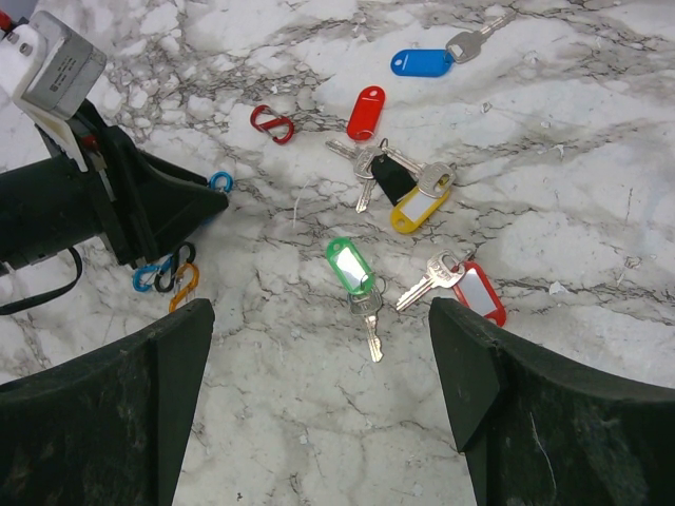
quick one: in the image, would the blue-tagged key at x=411, y=62 go down or up to get to the green tag at x=357, y=276? Answer: down
is the green tag at x=357, y=276 less than 1 cm across
Write 1 for yes and 0 for no. Answer: 0
The red tag at x=369, y=105 is where the red-tagged key at x=475, y=290 has to end up. Which way does it move, left or right? Answer: left
What camera-frame translation would place the green tag at x=357, y=276 exactly where the red clip at x=280, y=120 is (left/right, up/down, forward/back)? (in centimetres) Answer: 6.3 cm to the left, 12.9 cm up, 5.5 cm forward
is the red-tagged key at x=475, y=290 down or up from the red clip in the photo? one word answer Answer: down
What horizontal direction, left or right, takes the red clip to the blue-tagged key at x=411, y=62 in this picture? Answer: right
